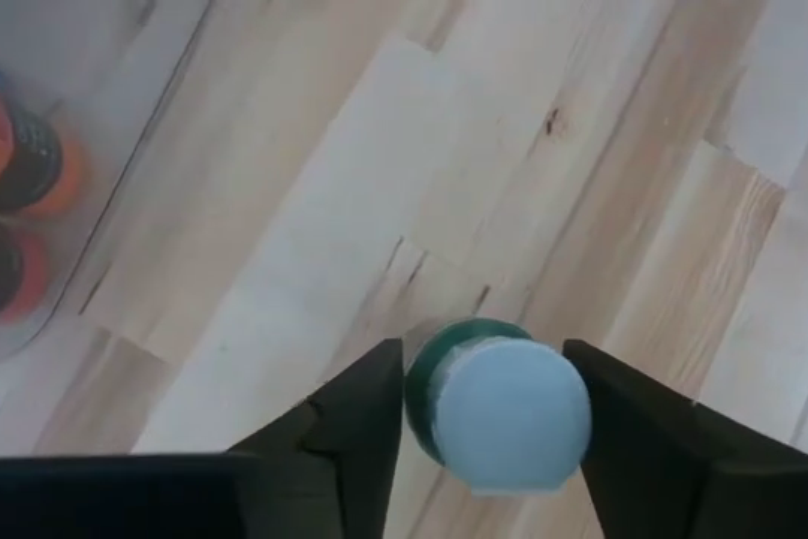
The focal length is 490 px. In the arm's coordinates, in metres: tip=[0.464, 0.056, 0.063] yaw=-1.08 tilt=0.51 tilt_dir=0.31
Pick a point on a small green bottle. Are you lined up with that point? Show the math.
Small green bottle: at (496, 407)
Where the gripper would land: (495, 359)
Gap right in the picture ≈ -0.006 m
Gap up in the picture ≈ -0.006 m
Picture right, in the arm's axes = (cos(yaw), sin(yaw)) = (cos(-1.08), sin(-1.08)) = (0.471, -0.882)
Picture up, in the arm's axes = (-sin(yaw), cos(yaw)) = (0.882, 0.471)
Move = gap right × picture right + gap up × picture up = -0.006 × (0.471, -0.882) + (-0.006) × (0.882, 0.471) = (-0.008, 0.002) m
Target = tip + move = (0.464, 0.056) + (-0.008, 0.002) = (0.456, 0.058) m
Length of the move = √((-0.008)² + 0.002²) = 0.008 m
Lined up (within 0.02 m)? 0.008 < 0.02, so yes
